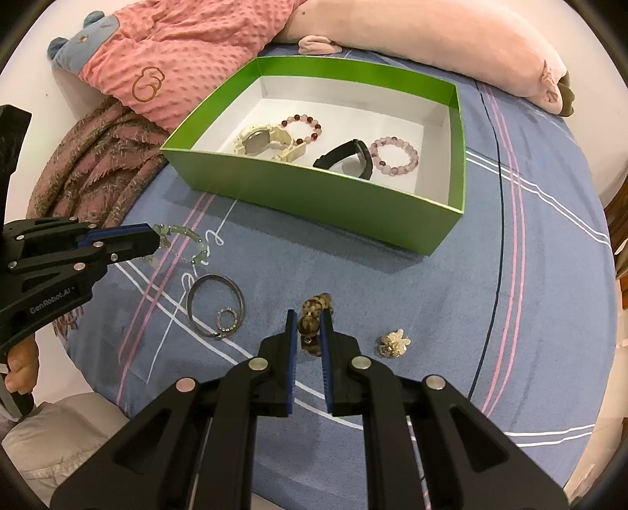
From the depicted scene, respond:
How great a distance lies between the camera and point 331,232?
0.720 ft

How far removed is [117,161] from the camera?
22.5 cm

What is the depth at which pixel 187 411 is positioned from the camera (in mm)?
53

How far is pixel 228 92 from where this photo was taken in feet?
0.794

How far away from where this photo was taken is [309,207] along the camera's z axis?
201 mm

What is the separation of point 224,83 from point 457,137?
26.7cm

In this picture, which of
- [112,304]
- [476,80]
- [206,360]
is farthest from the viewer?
[476,80]

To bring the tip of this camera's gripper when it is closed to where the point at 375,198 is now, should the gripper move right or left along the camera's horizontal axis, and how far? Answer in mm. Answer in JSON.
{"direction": "right", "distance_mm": 43}

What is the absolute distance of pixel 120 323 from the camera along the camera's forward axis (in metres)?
0.205

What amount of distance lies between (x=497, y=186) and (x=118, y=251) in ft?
1.221

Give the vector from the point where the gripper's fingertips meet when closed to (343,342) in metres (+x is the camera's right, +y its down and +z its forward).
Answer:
(0.012, -0.002, -0.037)

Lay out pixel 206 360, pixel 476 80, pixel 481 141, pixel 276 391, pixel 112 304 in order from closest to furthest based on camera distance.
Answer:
pixel 276 391 < pixel 206 360 < pixel 112 304 < pixel 481 141 < pixel 476 80

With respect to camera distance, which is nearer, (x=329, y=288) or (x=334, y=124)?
(x=329, y=288)

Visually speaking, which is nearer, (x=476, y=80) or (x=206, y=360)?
(x=206, y=360)

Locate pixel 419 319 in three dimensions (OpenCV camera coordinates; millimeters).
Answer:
(92, 53, 184)

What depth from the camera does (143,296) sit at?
0.215 meters

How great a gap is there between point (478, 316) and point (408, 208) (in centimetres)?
12.6

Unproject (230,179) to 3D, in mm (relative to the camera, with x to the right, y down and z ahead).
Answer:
(-72, -70, 204)

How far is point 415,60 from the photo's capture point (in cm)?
31.7

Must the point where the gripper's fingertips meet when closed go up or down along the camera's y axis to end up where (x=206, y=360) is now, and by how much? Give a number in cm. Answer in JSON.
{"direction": "down", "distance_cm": 5.7}

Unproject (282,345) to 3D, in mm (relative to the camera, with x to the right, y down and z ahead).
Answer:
(-11, 35, 91)

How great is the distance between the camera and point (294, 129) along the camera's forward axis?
0.272m

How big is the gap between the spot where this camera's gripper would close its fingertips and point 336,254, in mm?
93

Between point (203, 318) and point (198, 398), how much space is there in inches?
6.08

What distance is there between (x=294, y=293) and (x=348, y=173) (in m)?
0.132

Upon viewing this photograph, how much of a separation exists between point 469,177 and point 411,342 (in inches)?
7.88

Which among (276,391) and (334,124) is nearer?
(276,391)
